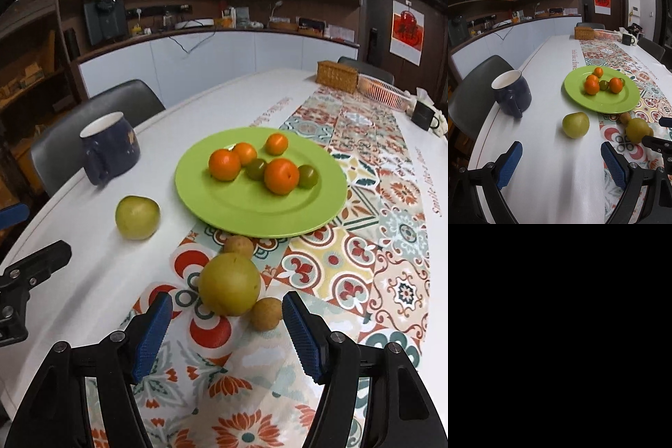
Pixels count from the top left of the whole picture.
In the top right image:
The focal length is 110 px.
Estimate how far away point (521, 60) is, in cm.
133.3
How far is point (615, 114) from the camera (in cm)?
23.6
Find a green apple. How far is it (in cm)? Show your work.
Location: (575, 125)
Edges: (562, 128), (589, 123)
Apparent size = √((589 - 562)² + (128 - 123)²) = 27 px
True size ≈ 4.8 cm
Depth = focal length · true size / apparent size = 110 · 4.8 / 27 = 19.6 cm
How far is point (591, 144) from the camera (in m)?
0.20
